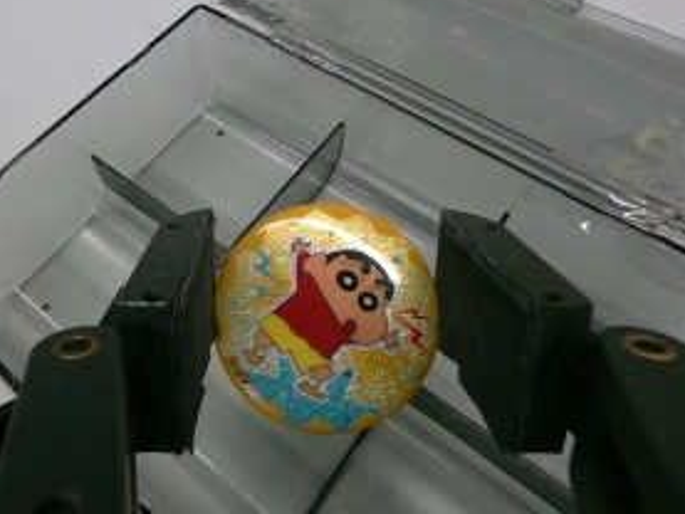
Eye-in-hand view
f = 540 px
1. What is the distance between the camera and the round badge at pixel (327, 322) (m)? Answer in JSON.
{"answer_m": 0.086}
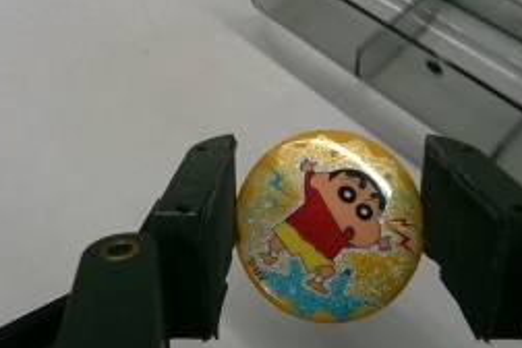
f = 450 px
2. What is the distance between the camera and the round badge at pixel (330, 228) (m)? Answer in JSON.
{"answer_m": 0.086}
